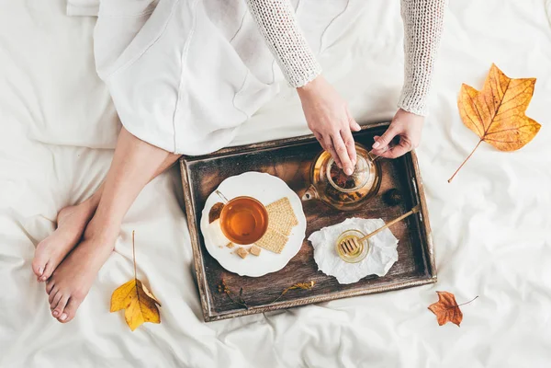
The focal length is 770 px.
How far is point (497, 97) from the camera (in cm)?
133.2
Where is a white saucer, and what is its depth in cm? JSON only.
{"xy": [266, 197], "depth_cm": 129.6}
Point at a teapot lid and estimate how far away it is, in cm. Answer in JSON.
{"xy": [347, 179], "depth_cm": 124.2}
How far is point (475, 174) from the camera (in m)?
1.33
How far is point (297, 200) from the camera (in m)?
1.29
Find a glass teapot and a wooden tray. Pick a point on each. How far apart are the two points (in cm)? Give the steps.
Glass teapot: pixel (343, 183), depth ≈ 124.4 cm
Wooden tray: pixel (316, 215), depth ≈ 130.3 cm
Offset across the image ≈ 6.9 cm
Depth offset = 130.3 - 124.4 = 5.9 cm
Straight-line distance = √(offset across the image² + depth offset²) = √(6.9² + 5.9²) = 9.1 cm
